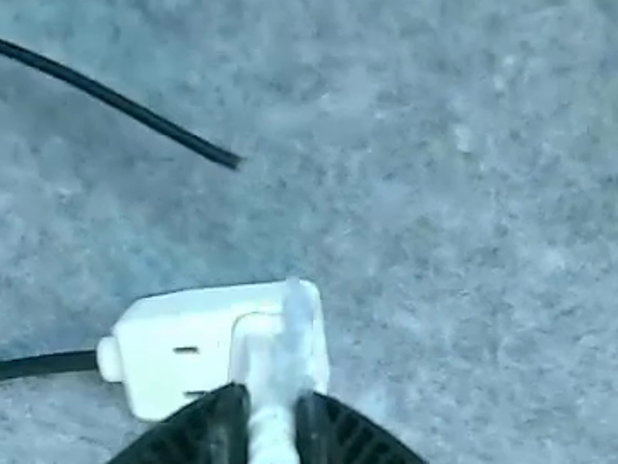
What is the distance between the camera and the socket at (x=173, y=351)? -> Approx. 18.3 cm.
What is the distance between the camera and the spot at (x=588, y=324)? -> Approx. 19.1 cm.
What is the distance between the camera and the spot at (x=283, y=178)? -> Approx. 18.4 cm.
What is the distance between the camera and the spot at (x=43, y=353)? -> Approx. 20.3 cm.
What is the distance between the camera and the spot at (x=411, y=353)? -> Approx. 19.6 cm.
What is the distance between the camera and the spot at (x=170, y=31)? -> Approx. 17.5 cm.
